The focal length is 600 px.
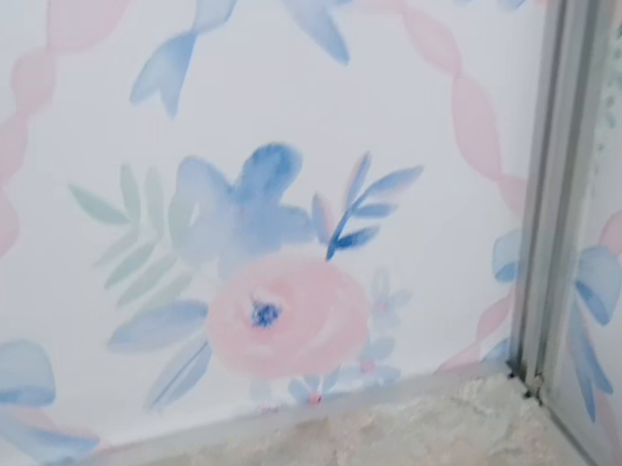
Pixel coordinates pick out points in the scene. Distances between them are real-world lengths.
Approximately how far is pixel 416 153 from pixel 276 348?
7.83 inches

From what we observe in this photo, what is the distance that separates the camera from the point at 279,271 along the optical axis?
20.09 inches

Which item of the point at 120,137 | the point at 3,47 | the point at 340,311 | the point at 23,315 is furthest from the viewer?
the point at 340,311

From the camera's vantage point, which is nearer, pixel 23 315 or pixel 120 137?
pixel 120 137

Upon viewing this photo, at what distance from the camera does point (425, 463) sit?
18.15 inches

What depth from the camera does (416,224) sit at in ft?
1.711

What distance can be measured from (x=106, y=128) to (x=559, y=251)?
1.251 feet

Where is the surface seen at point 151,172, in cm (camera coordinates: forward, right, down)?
(45.8, -11.8, -3.8)

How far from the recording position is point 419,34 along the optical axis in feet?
1.531

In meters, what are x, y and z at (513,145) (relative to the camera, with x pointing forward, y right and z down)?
(0.516, 0.169, -0.064)

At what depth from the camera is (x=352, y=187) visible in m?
0.498

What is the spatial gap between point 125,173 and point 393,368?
0.294 meters

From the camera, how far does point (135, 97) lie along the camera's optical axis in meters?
0.439

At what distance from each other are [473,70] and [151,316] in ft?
1.033

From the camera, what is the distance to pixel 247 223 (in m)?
0.489

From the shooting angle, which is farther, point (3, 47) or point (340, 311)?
point (340, 311)

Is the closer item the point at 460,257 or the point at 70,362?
the point at 70,362

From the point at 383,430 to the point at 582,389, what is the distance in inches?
7.62

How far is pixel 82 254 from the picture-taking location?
0.469 metres

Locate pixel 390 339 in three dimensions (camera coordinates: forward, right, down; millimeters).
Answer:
(560, 74, 97)

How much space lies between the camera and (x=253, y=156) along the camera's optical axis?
47.2 cm

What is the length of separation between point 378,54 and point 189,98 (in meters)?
0.140

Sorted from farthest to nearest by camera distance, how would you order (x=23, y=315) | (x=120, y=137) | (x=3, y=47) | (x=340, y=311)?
(x=340, y=311), (x=23, y=315), (x=120, y=137), (x=3, y=47)
